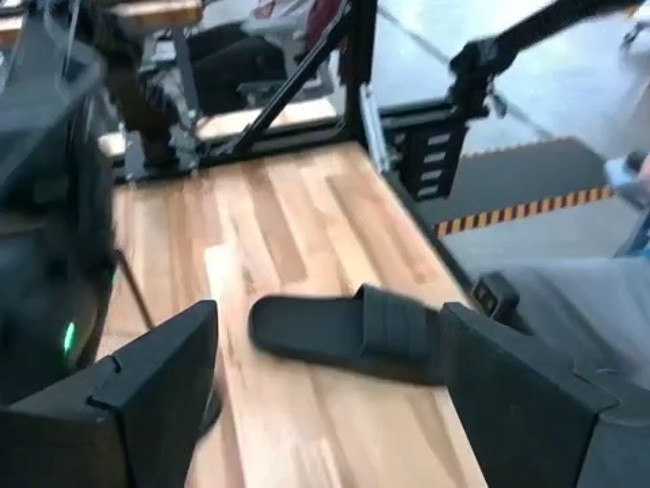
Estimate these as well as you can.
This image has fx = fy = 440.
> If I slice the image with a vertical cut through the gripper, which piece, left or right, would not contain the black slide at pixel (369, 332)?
left
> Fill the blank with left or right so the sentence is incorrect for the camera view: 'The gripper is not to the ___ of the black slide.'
left
